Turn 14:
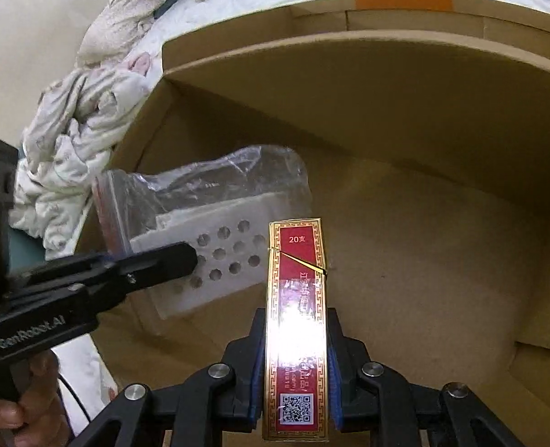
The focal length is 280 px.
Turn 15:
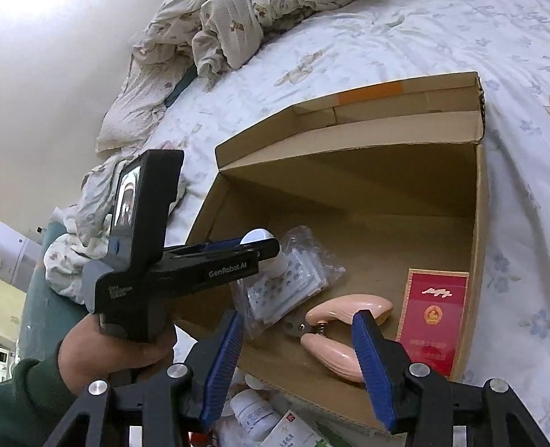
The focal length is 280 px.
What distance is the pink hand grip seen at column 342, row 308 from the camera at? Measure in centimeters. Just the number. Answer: 23.1
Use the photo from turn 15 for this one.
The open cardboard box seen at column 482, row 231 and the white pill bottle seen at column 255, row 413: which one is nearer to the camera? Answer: open cardboard box
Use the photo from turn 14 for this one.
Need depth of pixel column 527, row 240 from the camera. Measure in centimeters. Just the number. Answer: 11.0
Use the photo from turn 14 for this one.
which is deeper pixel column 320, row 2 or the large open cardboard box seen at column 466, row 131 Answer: pixel column 320, row 2
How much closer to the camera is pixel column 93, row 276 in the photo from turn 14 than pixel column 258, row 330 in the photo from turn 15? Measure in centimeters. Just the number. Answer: 19.5
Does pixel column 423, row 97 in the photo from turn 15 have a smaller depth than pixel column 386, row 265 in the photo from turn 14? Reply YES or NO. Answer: NO
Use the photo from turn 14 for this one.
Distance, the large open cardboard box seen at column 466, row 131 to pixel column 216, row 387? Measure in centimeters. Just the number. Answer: 14.0
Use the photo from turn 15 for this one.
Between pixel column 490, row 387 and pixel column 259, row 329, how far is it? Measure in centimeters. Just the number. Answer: 26.5
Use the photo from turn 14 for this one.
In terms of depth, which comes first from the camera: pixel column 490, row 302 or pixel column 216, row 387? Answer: pixel column 216, row 387
